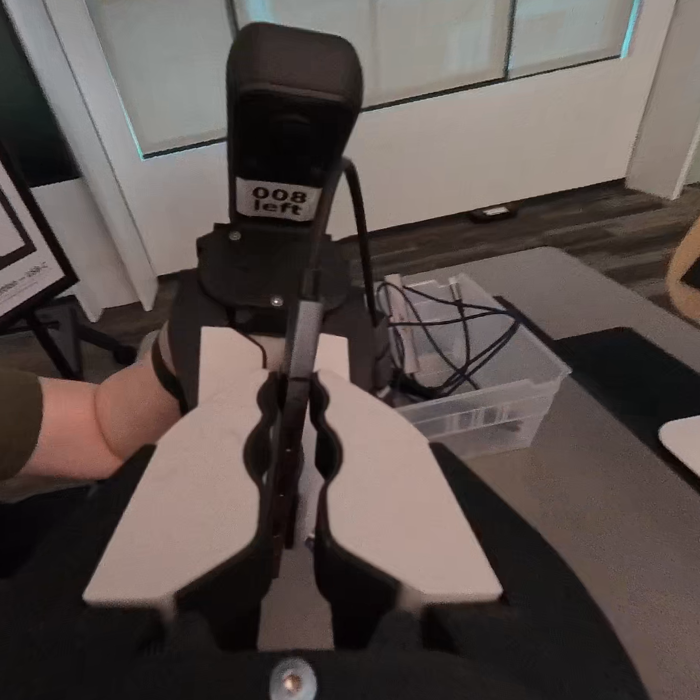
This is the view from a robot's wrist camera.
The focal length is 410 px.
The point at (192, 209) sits 269 cm from the camera.
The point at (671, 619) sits 29 cm from the camera.
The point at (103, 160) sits 239 cm from the camera.
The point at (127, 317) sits 249 cm from the camera.
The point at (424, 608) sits 6 cm from the camera.
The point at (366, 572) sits 6 cm from the camera.
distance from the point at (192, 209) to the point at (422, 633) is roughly 298 cm
